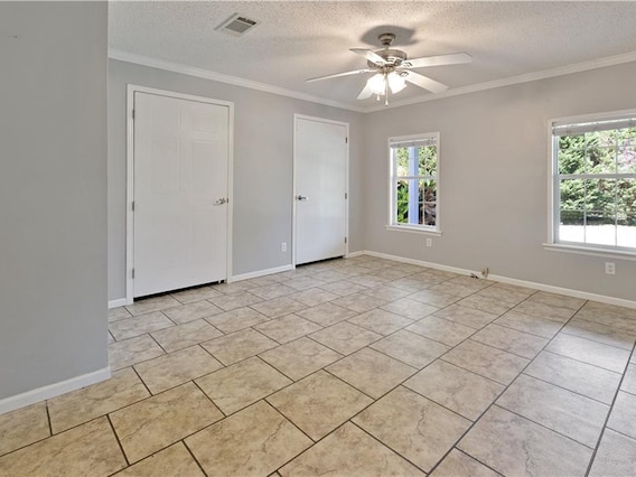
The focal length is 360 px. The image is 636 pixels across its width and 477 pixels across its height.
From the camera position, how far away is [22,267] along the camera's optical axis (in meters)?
1.93

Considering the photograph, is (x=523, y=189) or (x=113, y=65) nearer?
(x=113, y=65)

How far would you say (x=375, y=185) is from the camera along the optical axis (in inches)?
229

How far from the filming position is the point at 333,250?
5.63 metres

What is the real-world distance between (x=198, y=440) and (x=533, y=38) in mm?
3750

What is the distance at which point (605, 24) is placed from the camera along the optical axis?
2.68 m

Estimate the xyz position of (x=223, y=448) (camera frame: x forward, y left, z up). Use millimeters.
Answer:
(1613, 419, -934)

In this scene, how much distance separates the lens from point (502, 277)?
4.34m

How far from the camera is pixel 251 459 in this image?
1541mm

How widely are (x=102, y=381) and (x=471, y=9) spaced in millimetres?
3433

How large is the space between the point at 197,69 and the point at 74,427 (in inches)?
135

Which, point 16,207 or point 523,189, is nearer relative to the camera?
point 16,207

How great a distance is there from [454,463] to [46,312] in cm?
219

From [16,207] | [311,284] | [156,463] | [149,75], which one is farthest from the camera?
[311,284]

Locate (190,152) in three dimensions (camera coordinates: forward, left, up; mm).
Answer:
(3944, 1375, 929)

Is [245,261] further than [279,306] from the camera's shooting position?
Yes

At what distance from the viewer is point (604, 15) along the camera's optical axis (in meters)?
2.54

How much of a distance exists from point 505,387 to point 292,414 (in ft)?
4.10

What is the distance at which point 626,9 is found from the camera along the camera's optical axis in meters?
2.46

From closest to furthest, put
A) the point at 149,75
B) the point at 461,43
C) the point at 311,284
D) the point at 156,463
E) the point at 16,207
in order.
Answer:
the point at 156,463, the point at 16,207, the point at 461,43, the point at 149,75, the point at 311,284

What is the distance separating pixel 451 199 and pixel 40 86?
4353 mm

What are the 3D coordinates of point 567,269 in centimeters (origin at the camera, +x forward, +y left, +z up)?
(381, -270, -33)

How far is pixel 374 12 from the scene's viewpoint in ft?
8.45
